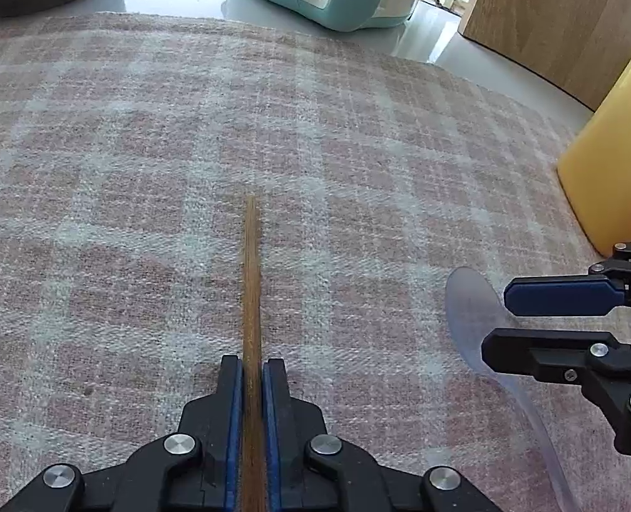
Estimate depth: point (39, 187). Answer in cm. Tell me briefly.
Point (39, 187) appears at a camera distance of 13.3cm.
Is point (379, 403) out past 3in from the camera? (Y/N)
Y
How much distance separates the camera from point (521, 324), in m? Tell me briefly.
From the lens, point (521, 324) is about 0.175m away.
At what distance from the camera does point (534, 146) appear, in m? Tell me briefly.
Point (534, 146) appears at a camera distance of 0.271m.
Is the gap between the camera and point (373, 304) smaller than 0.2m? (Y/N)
Y
